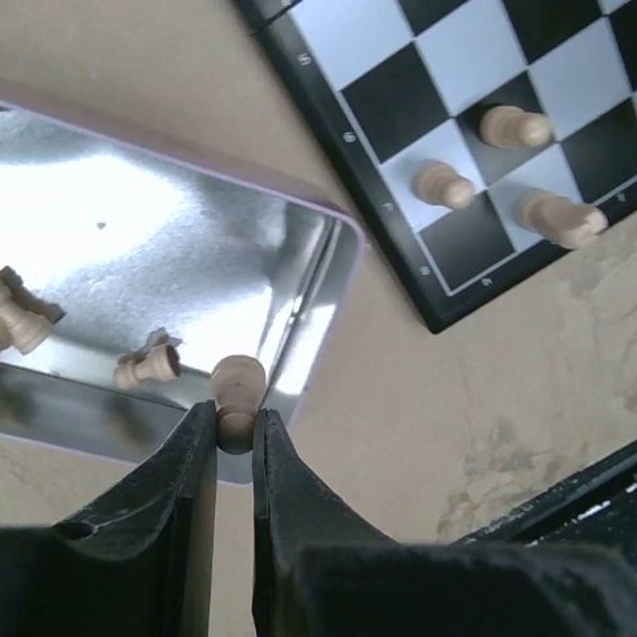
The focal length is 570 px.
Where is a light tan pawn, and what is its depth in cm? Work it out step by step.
Location: (567, 222)
Opposite edges: (554, 242), (568, 199)
Apparent size = √((568 - 554)² + (242 - 199)²) = 45 px
True size ≈ 1.7 cm
Distance = focal length · true size / apparent size = 570 · 1.7 / 45 = 21.5 cm
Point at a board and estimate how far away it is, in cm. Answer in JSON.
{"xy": [394, 67], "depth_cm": 20.5}
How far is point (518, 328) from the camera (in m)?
0.272
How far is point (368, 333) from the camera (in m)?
0.265
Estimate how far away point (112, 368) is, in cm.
25.6
